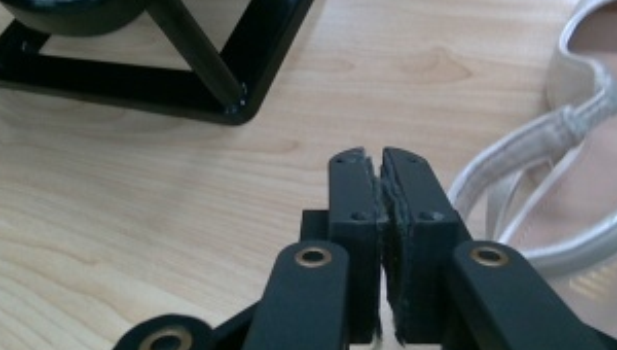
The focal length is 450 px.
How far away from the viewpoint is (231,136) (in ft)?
0.87

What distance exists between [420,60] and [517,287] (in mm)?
201

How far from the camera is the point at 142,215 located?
258 millimetres

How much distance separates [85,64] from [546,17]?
1.004ft

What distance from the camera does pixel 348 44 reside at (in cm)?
27.0

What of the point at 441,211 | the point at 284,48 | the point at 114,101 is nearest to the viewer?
the point at 441,211

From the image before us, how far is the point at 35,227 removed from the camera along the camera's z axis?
0.28m

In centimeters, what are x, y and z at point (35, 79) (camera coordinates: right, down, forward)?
(-20.3, -7.1, 34.3)

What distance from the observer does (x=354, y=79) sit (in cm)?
25.5

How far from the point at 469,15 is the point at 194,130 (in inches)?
6.97

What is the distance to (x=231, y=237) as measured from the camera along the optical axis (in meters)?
0.23

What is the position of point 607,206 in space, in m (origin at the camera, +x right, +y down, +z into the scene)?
(0.118, 0.013, 0.169)

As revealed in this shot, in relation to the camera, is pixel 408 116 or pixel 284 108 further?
pixel 284 108

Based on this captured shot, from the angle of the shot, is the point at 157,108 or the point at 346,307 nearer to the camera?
the point at 346,307

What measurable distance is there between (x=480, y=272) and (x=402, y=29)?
0.22 meters

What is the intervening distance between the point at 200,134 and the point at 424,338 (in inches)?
8.53

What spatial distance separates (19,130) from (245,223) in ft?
0.69

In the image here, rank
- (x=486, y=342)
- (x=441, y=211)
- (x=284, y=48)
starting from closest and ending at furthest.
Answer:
1. (x=486, y=342)
2. (x=441, y=211)
3. (x=284, y=48)

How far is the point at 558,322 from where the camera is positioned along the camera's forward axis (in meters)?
0.06

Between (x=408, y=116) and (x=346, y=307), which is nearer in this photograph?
(x=346, y=307)

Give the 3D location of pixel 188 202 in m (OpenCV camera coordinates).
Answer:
(-0.066, 0.015, 0.251)

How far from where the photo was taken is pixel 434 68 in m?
0.24

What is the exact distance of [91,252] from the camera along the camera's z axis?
257 mm
